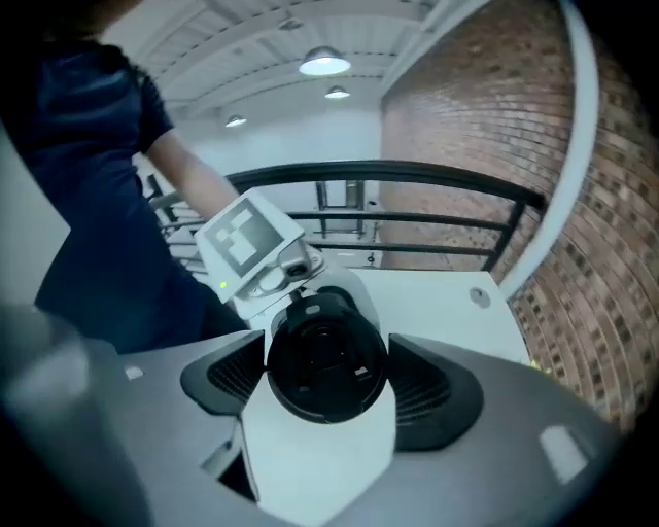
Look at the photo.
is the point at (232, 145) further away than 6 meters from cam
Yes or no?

No.

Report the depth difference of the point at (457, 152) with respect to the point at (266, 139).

-2.38 meters.

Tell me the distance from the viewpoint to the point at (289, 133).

3.40 meters.

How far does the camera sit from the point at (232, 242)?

0.13 meters.

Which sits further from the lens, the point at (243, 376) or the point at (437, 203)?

The point at (437, 203).

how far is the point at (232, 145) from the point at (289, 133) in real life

1.68 meters.

